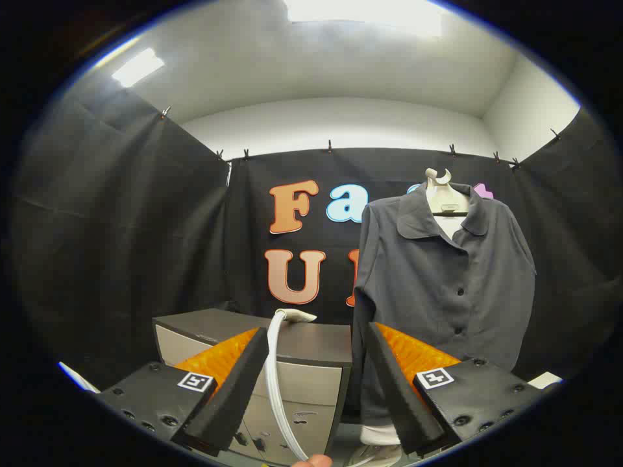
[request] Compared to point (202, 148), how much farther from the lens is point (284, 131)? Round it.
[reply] 0.6 m
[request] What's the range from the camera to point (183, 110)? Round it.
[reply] 1.9 m
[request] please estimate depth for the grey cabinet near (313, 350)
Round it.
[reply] 0.4 m
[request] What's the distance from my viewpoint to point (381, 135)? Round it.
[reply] 1.6 m
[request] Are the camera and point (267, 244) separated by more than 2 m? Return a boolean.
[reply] false
